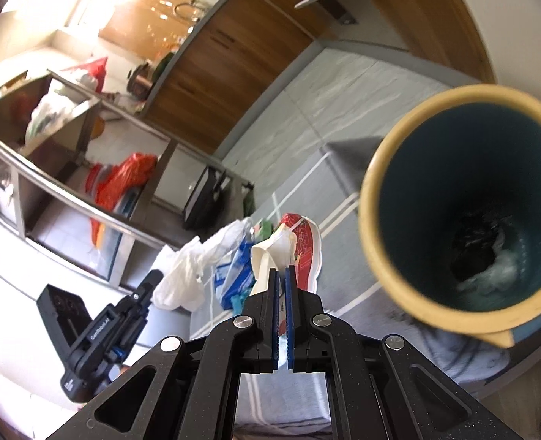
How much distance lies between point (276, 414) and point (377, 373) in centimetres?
26.8

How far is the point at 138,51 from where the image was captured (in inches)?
58.86

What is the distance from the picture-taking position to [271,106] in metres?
1.493

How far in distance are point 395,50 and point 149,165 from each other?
0.895 m

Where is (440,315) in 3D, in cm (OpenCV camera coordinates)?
(12.5, 7.2, 12.9)

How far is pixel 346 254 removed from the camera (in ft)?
0.884

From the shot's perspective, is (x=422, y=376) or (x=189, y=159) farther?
(x=189, y=159)

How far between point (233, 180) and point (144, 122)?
1.611 feet

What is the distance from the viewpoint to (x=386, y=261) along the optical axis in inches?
7.56

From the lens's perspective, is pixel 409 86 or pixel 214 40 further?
pixel 214 40

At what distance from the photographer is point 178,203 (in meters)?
1.193

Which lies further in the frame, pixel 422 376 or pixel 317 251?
pixel 317 251

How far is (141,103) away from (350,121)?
1619 mm

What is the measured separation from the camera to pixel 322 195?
0.351m

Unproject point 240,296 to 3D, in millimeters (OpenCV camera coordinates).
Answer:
(-47, 115, 339)

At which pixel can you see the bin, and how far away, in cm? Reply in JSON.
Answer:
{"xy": [374, 195], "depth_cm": 23.6}

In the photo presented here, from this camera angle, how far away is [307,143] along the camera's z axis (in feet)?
3.001

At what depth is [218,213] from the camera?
3.377ft
